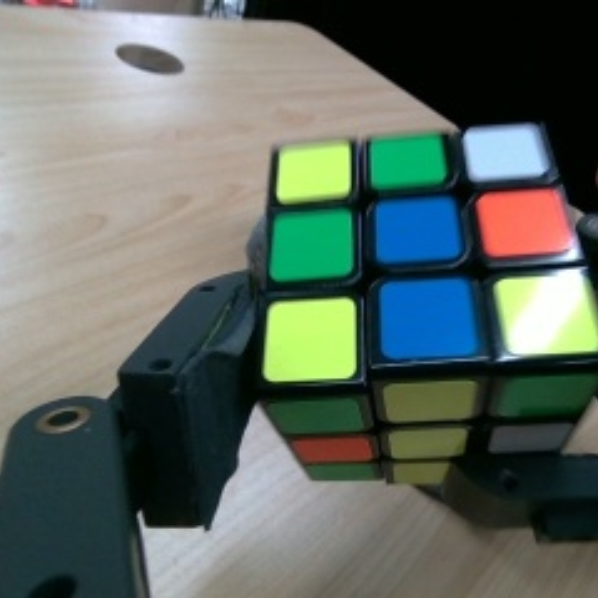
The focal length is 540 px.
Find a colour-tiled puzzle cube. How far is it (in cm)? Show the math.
Pixel: (434, 350)
Edges: (259, 321), (594, 294)
Span in the image = √((594 - 259)² + (321 - 294)²) = 336 px
True span ≈ 5.2 cm
Distance from the camera = focal length · true span / span in the image = 540 · 5.2 / 336 = 8.4 cm
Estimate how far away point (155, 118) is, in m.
0.350
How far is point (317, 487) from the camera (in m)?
0.200
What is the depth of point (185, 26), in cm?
48.4
